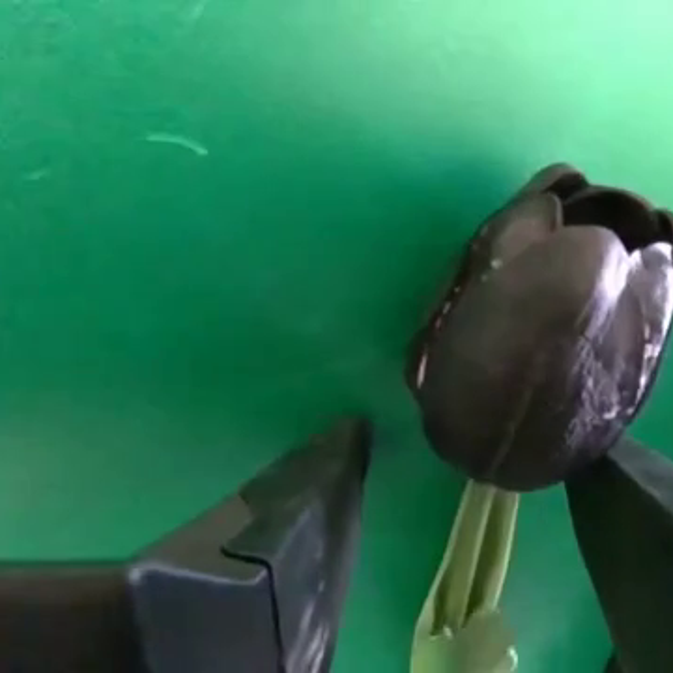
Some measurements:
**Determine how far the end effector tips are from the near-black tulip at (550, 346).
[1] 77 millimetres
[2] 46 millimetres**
[2] 46 millimetres

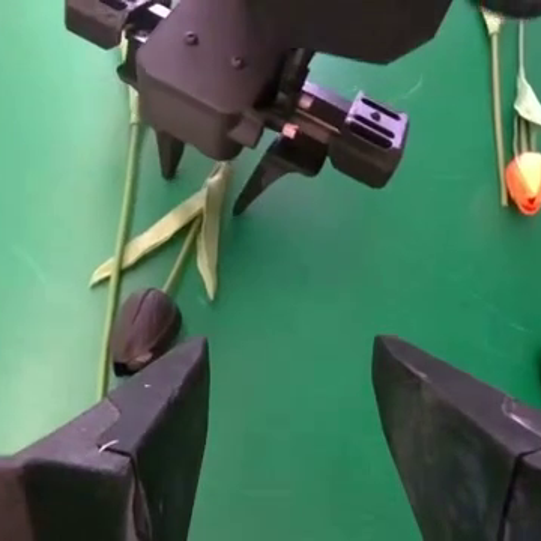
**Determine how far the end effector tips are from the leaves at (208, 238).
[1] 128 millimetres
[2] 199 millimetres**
[2] 199 millimetres

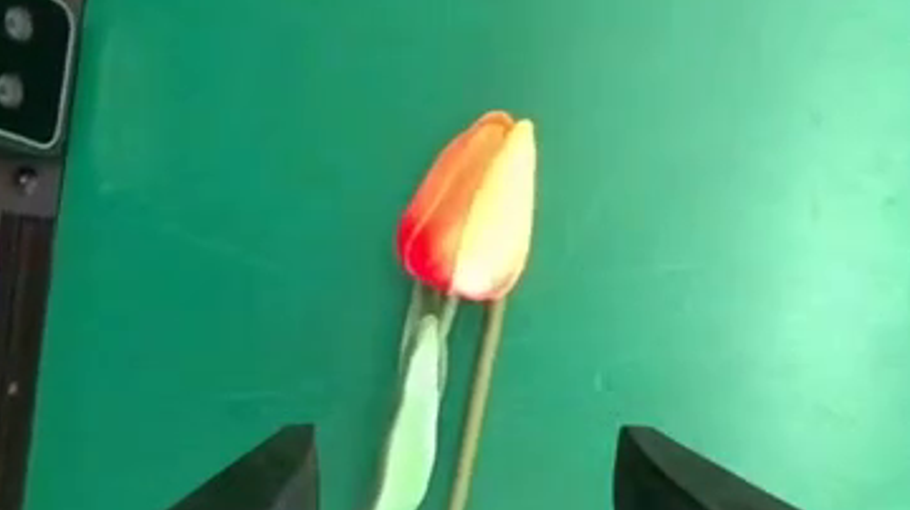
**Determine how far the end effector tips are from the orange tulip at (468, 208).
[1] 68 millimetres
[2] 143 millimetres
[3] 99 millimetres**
[3] 99 millimetres

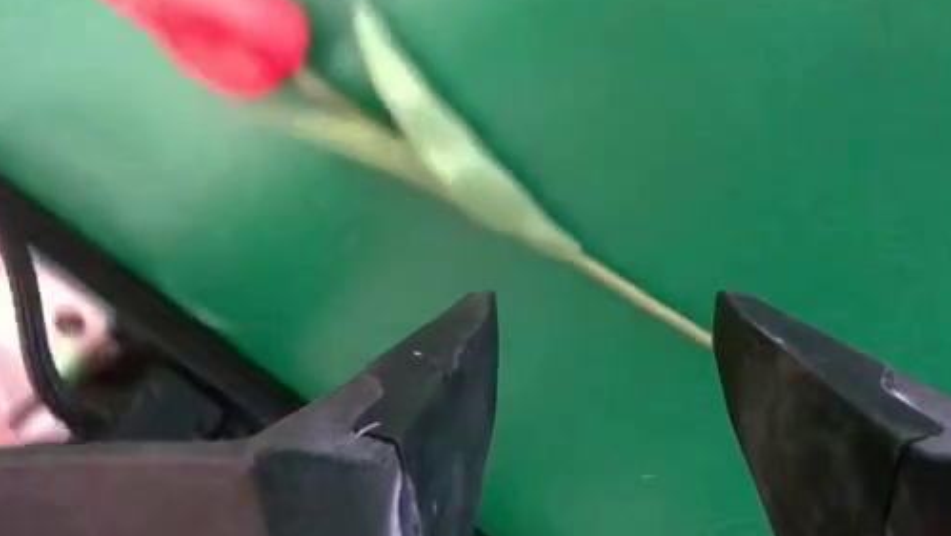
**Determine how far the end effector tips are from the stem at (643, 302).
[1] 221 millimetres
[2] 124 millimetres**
[2] 124 millimetres

